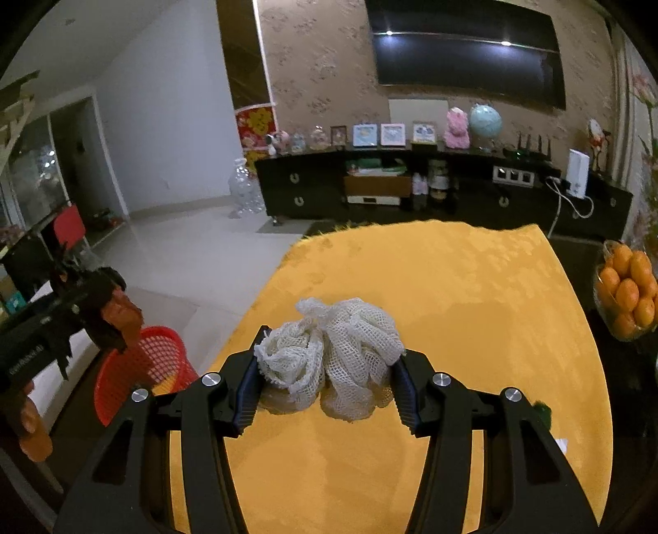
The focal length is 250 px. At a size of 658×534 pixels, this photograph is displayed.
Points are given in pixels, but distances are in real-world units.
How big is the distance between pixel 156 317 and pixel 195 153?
1635mm

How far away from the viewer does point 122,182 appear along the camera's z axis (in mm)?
2460

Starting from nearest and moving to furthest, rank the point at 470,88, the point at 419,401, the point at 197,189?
the point at 419,401 < the point at 470,88 < the point at 197,189

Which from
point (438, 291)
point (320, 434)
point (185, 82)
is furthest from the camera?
point (185, 82)

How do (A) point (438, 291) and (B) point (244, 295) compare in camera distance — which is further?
(B) point (244, 295)

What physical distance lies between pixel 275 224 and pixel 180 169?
4.710 feet

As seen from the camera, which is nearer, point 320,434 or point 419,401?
point 419,401

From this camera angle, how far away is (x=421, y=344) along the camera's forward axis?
0.294 metres

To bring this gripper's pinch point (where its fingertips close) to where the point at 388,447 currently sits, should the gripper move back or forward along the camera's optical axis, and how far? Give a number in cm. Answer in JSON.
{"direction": "forward", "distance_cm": 6.9}

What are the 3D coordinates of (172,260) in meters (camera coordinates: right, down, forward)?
(-1.029, -0.065, 1.465)

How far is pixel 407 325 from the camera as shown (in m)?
0.324

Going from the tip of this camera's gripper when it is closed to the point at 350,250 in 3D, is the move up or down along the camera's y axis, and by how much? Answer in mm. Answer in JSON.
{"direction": "up", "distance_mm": 75}

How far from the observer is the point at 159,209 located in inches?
97.86

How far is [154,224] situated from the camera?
2215mm

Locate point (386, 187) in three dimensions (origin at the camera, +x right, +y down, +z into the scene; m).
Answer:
(0.311, -0.434, 1.258)

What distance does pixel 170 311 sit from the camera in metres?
1.038

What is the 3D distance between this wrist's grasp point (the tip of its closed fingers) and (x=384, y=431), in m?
0.161

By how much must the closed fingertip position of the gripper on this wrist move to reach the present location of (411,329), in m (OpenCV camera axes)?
(0.110, 0.041, 0.188)

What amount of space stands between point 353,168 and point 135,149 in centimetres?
265.6

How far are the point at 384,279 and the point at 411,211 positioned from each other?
1002 mm

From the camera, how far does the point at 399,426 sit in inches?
8.48

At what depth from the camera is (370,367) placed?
0.090m

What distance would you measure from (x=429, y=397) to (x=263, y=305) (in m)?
0.354

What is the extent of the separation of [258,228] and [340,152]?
2.417 feet

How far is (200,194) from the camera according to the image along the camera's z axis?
219.9cm

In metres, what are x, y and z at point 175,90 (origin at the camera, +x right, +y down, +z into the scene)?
(-1.368, -1.621, 1.547)
